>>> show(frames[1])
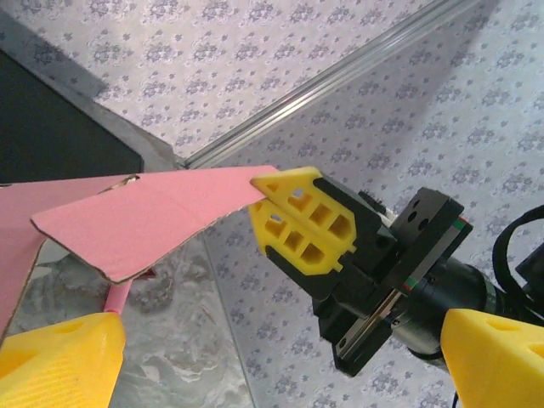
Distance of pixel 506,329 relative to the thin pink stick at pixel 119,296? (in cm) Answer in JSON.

{"estimate_cm": 46.0}

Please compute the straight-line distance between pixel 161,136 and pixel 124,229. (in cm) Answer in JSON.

{"estimate_cm": 78.3}

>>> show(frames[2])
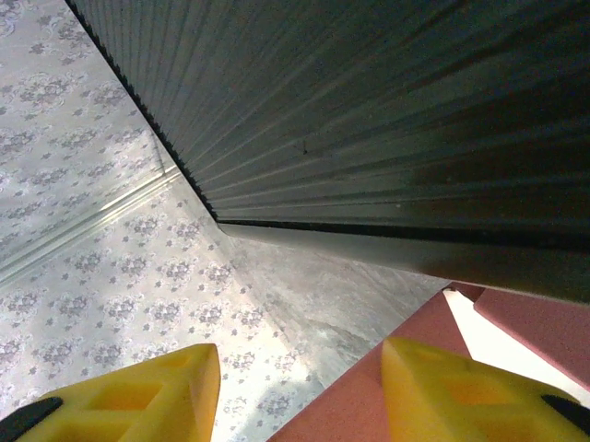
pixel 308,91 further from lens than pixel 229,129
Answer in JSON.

{"estimate": false}

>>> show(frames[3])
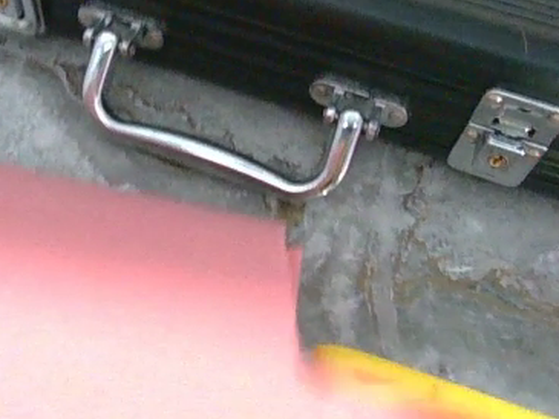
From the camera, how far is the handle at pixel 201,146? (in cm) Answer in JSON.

{"estimate_cm": 21.7}

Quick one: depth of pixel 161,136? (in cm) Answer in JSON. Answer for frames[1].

{"estimate_cm": 80.6}

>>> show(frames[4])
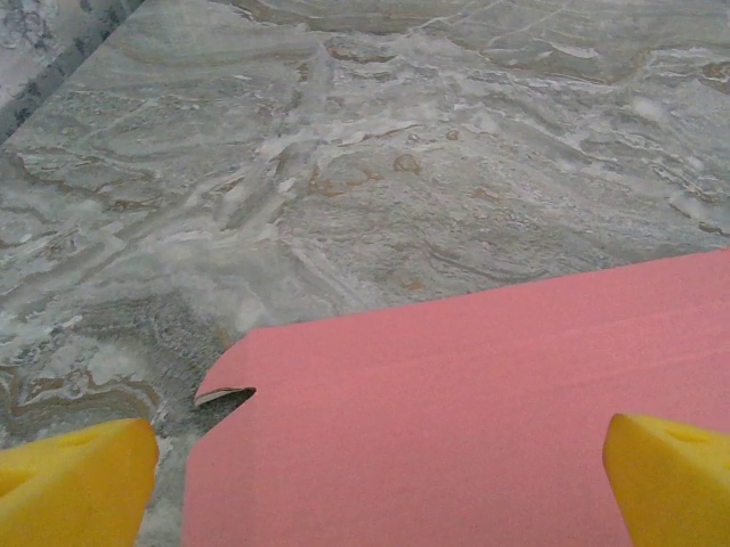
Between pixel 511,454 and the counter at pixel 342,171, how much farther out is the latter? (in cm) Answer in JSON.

{"estimate_cm": 8.7}

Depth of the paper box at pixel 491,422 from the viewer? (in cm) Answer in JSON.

{"estimate_cm": 14.7}

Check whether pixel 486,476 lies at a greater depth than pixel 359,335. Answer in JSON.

{"estimate": false}

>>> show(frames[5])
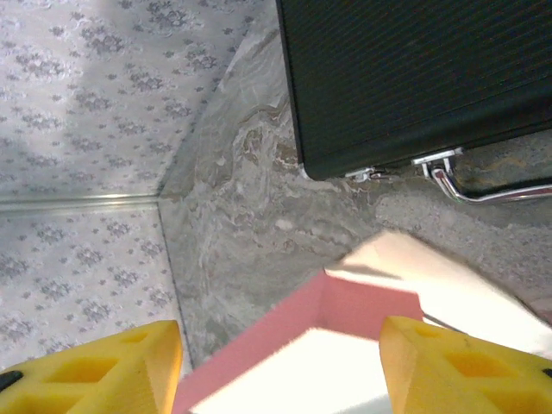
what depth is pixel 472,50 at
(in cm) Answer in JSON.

{"estimate_cm": 16.3}

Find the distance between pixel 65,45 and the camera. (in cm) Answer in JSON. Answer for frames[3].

{"estimate_cm": 25.0}

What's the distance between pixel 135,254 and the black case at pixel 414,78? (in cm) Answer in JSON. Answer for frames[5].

{"estimate_cm": 72.3}

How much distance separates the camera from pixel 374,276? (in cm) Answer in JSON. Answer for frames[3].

{"estimate_cm": 21.1}

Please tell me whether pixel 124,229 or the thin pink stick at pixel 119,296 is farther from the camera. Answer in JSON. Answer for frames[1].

{"estimate": "thin pink stick at pixel 119,296"}

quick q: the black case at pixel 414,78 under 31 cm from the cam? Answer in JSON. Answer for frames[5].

{"estimate": true}

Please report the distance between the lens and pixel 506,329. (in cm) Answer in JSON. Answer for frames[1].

{"estimate_cm": 7.6}

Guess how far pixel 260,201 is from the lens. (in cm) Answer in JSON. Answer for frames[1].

{"estimate_cm": 17.3}

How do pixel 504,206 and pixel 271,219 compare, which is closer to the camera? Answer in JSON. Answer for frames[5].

{"estimate": "pixel 504,206"}

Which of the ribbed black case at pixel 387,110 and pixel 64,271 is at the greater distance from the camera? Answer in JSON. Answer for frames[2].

{"estimate": "pixel 64,271"}

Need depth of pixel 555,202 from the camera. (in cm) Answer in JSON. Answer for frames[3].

{"estimate_cm": 23.7}

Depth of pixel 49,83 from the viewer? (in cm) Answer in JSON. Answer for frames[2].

{"estimate_cm": 38.8}

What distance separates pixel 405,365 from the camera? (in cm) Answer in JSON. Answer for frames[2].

{"estimate_cm": 7.5}

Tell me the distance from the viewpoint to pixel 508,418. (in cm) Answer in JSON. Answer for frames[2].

{"estimate_cm": 5.8}

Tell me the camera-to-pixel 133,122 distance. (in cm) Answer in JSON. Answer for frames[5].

{"estimate_cm": 56.9}

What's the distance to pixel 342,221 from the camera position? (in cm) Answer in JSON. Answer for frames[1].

{"estimate_cm": 16.2}

